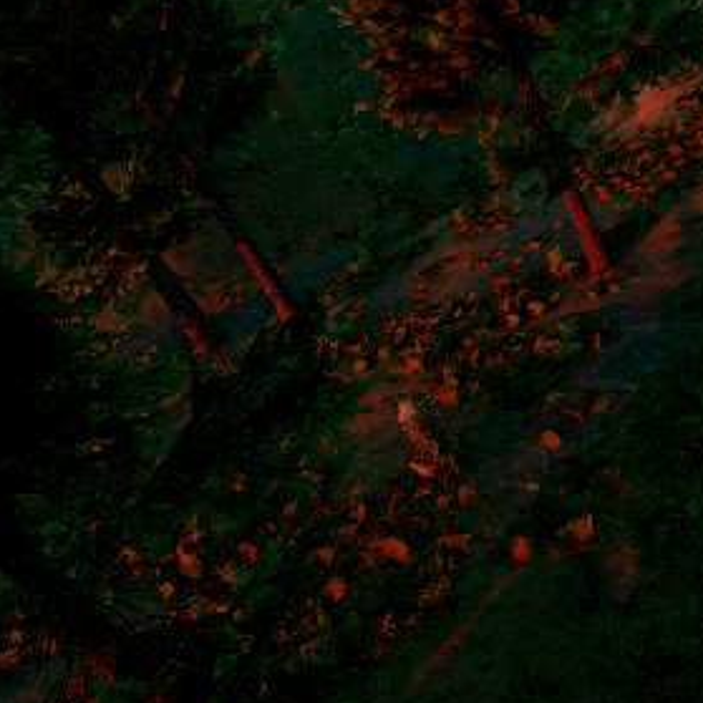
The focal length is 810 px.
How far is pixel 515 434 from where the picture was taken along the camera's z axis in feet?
23.0

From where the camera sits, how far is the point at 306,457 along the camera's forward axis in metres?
8.81

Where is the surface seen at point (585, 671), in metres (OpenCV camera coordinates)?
(1.42, 1.93, 4.61)

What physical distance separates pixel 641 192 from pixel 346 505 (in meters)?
6.24

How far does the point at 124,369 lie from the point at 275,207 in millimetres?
15679

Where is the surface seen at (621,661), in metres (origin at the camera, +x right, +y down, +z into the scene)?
(1.62, 1.85, 4.55)

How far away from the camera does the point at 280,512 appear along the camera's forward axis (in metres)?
7.89

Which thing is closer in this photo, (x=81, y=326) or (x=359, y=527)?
(x=81, y=326)

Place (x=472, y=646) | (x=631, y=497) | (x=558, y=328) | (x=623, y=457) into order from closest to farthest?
(x=472, y=646) → (x=631, y=497) → (x=623, y=457) → (x=558, y=328)

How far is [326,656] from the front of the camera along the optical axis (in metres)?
5.51

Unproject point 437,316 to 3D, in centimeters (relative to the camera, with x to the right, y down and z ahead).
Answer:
(119, -43, 1050)

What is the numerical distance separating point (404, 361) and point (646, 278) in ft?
10.2

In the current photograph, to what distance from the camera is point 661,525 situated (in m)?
4.96

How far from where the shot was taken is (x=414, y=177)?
17.6 meters

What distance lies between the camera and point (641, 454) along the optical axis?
574 centimetres

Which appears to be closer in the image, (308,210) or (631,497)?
(631,497)

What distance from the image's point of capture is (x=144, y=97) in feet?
36.0

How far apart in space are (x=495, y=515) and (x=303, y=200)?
43.6 feet

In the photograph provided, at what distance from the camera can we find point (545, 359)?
7.88 m

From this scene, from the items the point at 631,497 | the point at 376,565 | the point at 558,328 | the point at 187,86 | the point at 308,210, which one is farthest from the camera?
the point at 308,210

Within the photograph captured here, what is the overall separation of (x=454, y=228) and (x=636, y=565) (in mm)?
9593

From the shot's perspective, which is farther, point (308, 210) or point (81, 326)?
point (308, 210)

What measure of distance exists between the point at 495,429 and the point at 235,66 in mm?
6031
